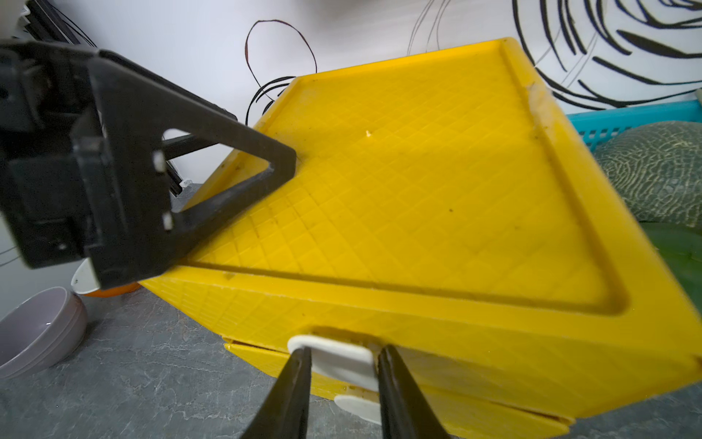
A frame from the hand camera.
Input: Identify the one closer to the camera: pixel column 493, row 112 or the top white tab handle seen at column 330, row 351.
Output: The top white tab handle seen at column 330, row 351 is the nearer one.
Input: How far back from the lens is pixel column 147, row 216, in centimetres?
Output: Approximately 8.4 centimetres.
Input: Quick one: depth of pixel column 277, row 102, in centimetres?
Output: That's 20.1 centimetres.
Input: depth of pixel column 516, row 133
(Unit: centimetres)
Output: Pixel column 516, row 133 sits about 11.2 centimetres away.
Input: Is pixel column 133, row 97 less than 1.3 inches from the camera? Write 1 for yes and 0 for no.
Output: 0
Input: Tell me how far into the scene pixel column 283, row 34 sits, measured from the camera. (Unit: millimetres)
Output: Looks like 359 millimetres.
